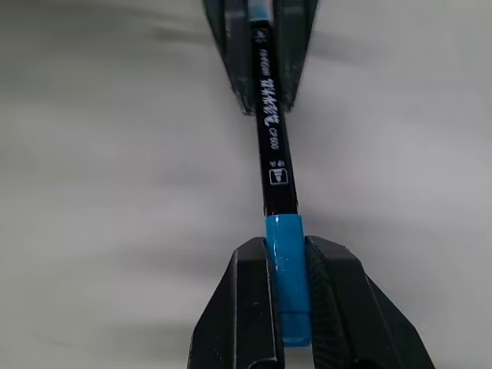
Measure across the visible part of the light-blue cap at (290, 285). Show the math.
Real span ≈ 3.3 cm
Opposite edges: (283, 214), (296, 347)
Apparent span = √((296 - 283)² + (347 - 214)²) = 134 px
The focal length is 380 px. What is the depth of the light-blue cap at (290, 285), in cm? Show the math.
Depth = focal length × real span / apparent span = 380 × 3.3 / 134 = 9.4 cm
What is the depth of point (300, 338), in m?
0.084
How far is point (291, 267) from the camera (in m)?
0.091
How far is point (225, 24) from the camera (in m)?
0.130
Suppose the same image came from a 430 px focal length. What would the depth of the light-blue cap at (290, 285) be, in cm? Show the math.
Depth = focal length × real span / apparent span = 430 × 3.3 / 134 = 10.6 cm
